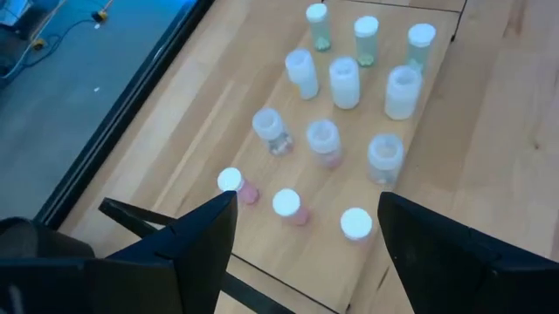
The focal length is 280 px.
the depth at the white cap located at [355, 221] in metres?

0.244 m

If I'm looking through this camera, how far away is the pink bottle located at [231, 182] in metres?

0.292 m

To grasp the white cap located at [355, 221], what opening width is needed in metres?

0.026 m

